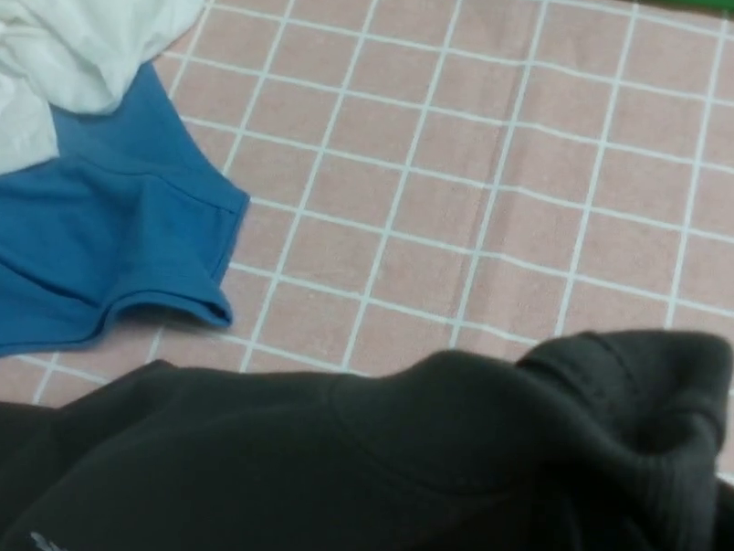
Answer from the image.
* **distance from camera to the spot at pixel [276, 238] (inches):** 17
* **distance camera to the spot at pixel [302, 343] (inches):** 16
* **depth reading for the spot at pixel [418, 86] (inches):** 19
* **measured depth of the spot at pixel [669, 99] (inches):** 18
